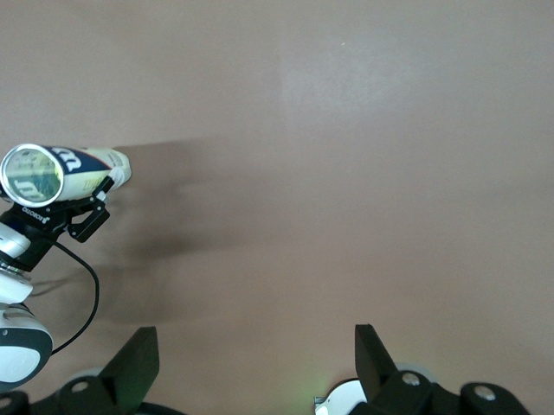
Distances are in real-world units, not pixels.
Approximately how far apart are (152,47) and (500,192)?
678mm

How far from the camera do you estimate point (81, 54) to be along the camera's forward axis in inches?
22.09

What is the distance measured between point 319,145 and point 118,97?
0.363 meters

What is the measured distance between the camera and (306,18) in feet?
1.812

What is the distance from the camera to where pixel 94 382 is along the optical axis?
0.106 metres

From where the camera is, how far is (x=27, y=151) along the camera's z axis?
384 millimetres

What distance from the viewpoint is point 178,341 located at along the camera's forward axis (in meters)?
0.698

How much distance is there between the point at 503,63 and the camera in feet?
1.873

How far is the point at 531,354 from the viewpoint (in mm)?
714

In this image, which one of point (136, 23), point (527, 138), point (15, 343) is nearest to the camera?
point (15, 343)

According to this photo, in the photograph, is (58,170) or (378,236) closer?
(58,170)

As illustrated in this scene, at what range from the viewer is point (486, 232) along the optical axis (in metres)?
0.646

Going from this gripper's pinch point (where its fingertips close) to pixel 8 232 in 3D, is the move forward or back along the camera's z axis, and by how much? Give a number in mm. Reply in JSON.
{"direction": "forward", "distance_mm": 247}

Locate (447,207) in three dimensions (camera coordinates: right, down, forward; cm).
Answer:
(31.9, -0.2, 63.3)

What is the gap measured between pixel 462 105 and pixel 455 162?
4.03 inches

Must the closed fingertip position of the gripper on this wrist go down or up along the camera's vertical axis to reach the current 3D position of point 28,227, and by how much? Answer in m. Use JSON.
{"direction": "up", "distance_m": 0.036}

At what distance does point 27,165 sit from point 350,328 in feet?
2.023

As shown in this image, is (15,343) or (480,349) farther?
(480,349)

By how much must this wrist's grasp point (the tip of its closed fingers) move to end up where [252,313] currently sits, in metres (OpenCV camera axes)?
(-0.044, 0.155, 0.521)

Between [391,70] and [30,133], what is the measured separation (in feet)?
2.118

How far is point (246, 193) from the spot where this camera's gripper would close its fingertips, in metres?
0.471

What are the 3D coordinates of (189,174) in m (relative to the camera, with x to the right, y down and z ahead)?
(-0.165, -0.064, 0.614)

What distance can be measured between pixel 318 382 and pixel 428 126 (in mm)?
574

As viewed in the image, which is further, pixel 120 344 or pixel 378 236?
pixel 120 344

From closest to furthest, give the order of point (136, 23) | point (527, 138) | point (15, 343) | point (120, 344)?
point (15, 343)
point (136, 23)
point (527, 138)
point (120, 344)

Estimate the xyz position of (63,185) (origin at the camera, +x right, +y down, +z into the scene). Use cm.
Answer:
(-25.8, -2.8, 39.7)

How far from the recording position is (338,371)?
0.721m
